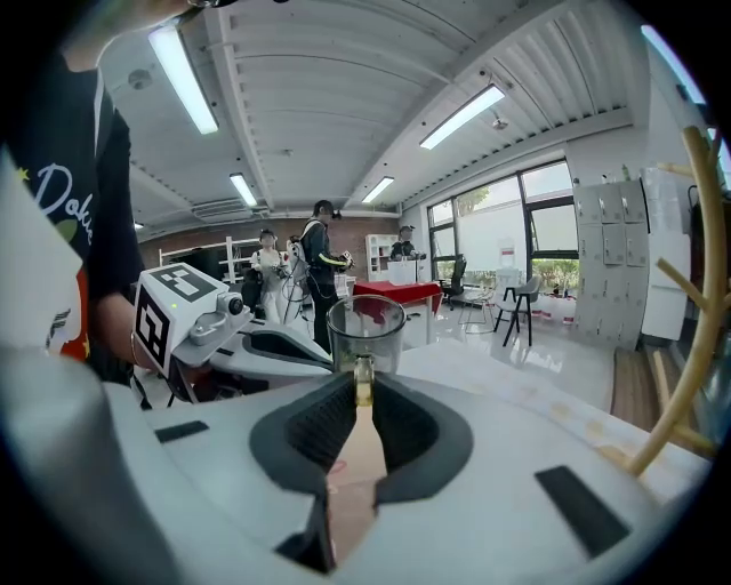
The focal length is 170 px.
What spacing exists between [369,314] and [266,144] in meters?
3.068

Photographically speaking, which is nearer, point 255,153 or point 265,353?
point 265,353

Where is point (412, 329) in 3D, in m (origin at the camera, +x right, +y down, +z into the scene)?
(0.757, 0.628, 2.592)

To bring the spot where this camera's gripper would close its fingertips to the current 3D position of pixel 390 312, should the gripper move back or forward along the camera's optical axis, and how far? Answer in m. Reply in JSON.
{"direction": "forward", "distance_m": 0.022}

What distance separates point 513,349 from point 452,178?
3.531 metres

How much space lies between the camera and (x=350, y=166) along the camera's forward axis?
2820mm

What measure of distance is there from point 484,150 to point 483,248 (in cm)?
196.5

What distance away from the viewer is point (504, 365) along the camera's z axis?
322 millimetres

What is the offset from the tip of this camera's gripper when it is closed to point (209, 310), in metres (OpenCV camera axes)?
(-0.145, -0.033, 0.028)

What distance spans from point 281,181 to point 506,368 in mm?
4088

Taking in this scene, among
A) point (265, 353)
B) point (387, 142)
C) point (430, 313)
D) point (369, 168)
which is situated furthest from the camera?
point (369, 168)

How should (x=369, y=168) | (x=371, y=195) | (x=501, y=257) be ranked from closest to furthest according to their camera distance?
(x=501, y=257) < (x=369, y=168) < (x=371, y=195)

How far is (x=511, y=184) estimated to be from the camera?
7.731ft

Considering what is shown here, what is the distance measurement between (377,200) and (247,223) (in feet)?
12.133

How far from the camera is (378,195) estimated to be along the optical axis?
4.418 meters

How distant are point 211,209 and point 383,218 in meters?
4.666

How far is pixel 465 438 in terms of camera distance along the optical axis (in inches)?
2.29

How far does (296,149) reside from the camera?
211.5 centimetres

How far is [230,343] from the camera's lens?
13.6cm

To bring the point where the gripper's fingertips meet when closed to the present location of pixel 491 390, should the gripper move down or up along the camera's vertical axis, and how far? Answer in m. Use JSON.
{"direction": "down", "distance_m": 0.142}

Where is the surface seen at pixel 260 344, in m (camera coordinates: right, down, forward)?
(-0.111, 0.059, 0.165)

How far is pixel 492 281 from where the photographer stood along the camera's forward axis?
10.411 ft

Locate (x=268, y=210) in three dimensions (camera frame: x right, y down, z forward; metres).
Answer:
(-2.412, -1.991, 3.824)

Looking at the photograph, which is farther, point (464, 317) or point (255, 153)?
point (464, 317)

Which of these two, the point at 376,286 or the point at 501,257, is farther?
the point at 501,257

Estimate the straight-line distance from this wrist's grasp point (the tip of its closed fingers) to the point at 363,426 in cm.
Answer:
22.0

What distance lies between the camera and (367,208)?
474.4cm
